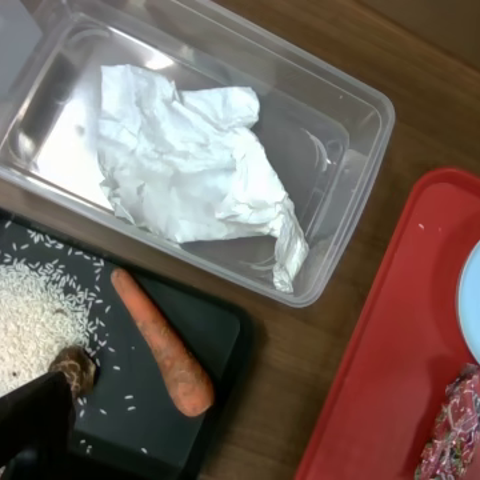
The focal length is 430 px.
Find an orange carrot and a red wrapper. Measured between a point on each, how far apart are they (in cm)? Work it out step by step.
Orange carrot: at (186, 378), depth ≈ 37.0 cm
Red wrapper: at (450, 448), depth ≈ 43.0 cm
Difference across the image ≈ 26.6 cm
Depth difference = 43.0 − 37.0 = 6.0 cm
Straight-line distance = √(difference across the image² + depth difference²) = √(26.6² + 6.0²) = 27.3 cm
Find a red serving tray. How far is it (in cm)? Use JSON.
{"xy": [408, 354], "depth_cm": 44.0}
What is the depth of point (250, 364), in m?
0.416
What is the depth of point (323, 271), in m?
0.334
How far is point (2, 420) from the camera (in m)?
0.072
